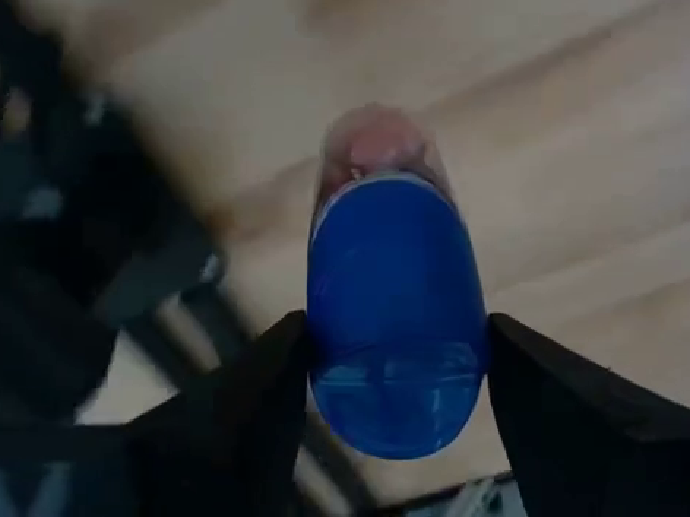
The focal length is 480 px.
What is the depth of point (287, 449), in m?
0.083
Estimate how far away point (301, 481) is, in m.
0.417
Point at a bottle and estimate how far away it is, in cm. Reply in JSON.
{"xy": [398, 313], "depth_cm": 9.2}
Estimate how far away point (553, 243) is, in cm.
30.9
